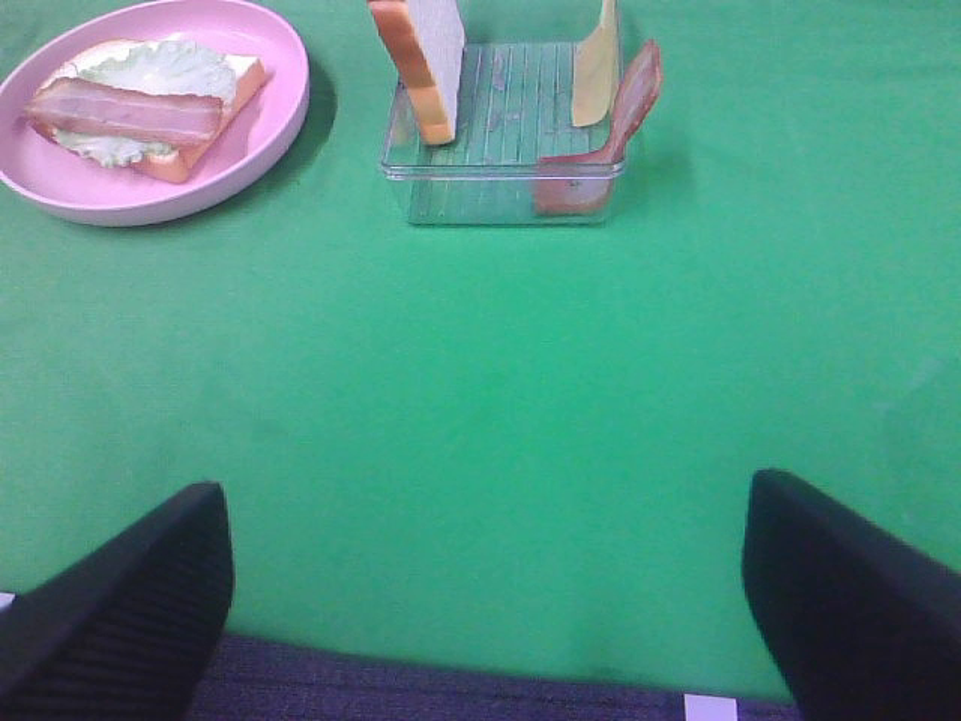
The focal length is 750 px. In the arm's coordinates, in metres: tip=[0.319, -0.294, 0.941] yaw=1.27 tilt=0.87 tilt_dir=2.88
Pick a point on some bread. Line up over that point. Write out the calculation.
Bread: at (422, 30)
Where the gripper would land: (489, 662)
Error right in the picture: about -0.033 m
Error up in the picture: about 0.320 m
Picture right, in the arm's axes = (cos(yaw), sin(yaw)) = (cos(1.27), sin(1.27)) = (0.296, 0.955)
Picture up, in the arm's axes = (-sin(yaw), cos(yaw)) = (-0.955, 0.296)
Move = error right * picture right + error up * picture up = -0.033 * (0.296, 0.955) + 0.320 * (-0.955, 0.296) = (-0.315, 0.063) m
New position = tip + move = (0.319, -0.294) + (-0.315, 0.063) = (0.004, -0.231) m
Length of the move = sqrt((-0.315)^2 + 0.063^2) = 0.321 m
Already lined up (within 0.02 m)? 0.321 >= 0.02, so no
